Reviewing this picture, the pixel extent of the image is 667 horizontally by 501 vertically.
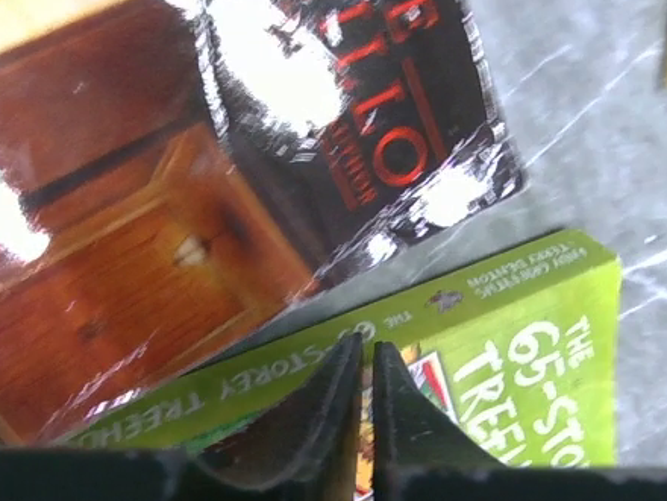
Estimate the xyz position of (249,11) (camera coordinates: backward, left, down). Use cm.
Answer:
(-11.3, 1.5, -4.4)

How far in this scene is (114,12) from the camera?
0.107m

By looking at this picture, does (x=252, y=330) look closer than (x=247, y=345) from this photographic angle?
Yes

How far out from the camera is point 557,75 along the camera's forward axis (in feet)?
0.555

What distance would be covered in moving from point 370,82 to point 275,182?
0.094ft

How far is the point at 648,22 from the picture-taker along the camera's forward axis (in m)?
0.173

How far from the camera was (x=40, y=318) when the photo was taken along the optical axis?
11.8 centimetres

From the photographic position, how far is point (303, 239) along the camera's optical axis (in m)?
0.130

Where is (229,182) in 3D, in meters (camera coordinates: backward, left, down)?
(-0.121, 0.020, -0.013)

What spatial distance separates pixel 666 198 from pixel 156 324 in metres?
0.180

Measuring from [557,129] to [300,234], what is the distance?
0.094 meters

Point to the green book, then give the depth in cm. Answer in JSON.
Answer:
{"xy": [543, 356], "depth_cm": 17.7}

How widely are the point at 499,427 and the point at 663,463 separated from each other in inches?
6.52

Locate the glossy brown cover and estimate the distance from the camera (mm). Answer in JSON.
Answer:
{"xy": [137, 217], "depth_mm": 118}

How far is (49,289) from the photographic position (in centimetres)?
11.6

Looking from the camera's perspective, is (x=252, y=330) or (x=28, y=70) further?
(x=252, y=330)

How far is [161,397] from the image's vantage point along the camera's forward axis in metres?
0.152

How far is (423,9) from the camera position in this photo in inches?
4.86

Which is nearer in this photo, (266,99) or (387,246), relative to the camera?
(266,99)
